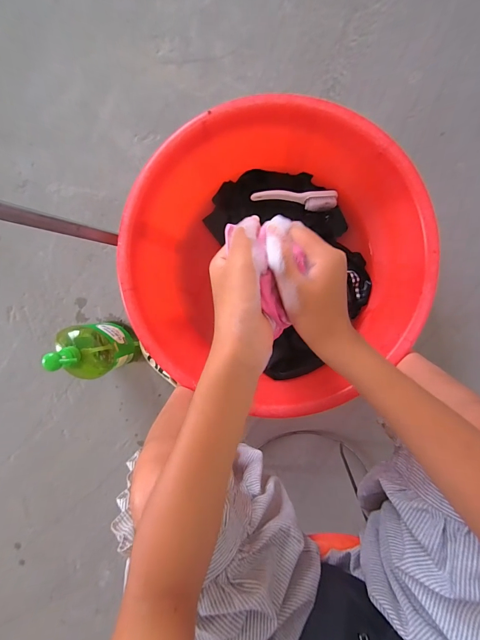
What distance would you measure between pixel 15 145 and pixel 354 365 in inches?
36.95

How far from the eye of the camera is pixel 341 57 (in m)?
0.723

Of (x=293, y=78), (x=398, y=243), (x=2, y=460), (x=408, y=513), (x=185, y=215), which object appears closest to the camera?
(x=408, y=513)

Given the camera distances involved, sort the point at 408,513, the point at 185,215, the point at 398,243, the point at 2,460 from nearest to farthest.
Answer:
the point at 408,513
the point at 398,243
the point at 185,215
the point at 2,460

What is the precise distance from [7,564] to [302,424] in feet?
2.926

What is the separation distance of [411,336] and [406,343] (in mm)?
15

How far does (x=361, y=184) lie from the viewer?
2.056 ft

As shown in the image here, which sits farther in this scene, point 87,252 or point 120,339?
point 87,252

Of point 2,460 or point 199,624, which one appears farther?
point 2,460

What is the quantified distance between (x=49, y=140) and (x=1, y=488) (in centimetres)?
91.4

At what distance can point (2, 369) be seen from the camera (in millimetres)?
809

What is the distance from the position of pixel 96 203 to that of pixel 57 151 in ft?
0.544

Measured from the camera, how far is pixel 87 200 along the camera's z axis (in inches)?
30.00

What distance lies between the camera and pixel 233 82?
29.54 inches

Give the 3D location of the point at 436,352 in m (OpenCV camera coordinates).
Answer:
(0.461, 0.076, 0.726)

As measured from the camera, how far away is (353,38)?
2.359ft

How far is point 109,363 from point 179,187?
0.383 metres

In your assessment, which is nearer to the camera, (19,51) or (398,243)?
(398,243)

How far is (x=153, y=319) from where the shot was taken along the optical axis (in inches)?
24.28

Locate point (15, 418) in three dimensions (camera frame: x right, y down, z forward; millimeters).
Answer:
(-592, 258, 815)

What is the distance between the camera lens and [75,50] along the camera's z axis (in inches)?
29.77

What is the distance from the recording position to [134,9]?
0.748m

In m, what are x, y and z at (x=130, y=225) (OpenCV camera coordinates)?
(-0.204, -0.177, 0.577)
